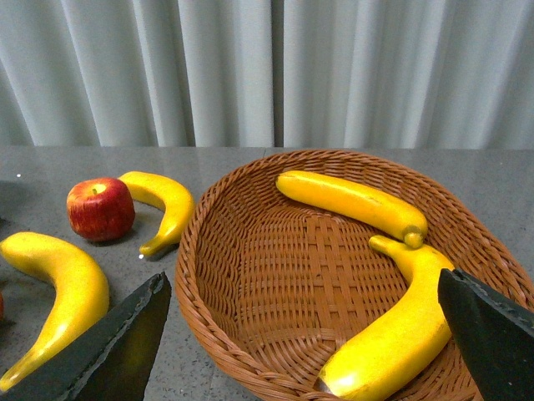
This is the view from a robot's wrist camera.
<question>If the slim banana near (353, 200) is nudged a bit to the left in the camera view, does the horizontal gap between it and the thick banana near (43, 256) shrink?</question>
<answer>yes</answer>
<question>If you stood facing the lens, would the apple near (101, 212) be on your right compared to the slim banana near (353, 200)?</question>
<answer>yes</answer>
